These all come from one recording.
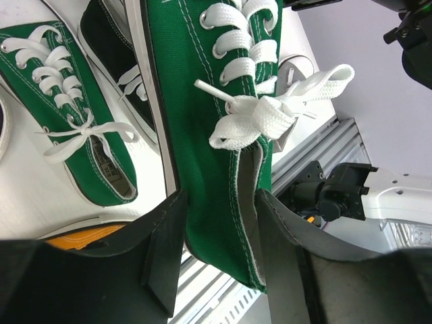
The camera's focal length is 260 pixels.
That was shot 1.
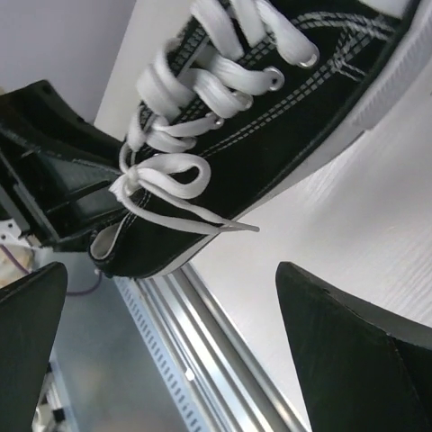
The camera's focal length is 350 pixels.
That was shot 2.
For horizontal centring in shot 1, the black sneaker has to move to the right.
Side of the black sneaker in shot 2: right.
